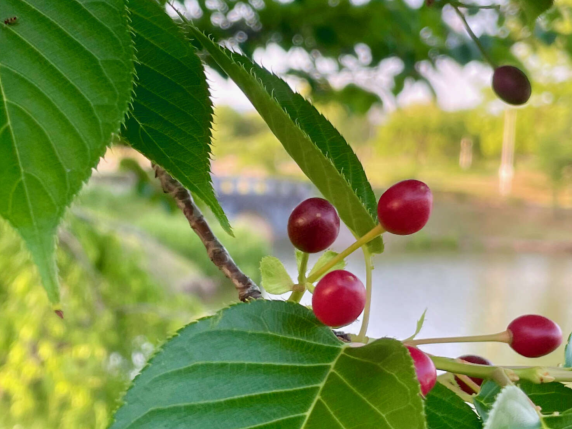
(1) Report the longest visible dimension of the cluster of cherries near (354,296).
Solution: About 5.9 cm
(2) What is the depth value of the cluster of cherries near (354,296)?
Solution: About 21.5 cm
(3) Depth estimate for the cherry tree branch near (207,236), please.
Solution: About 22.3 cm
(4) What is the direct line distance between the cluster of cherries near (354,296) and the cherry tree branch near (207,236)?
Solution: About 3.3 cm
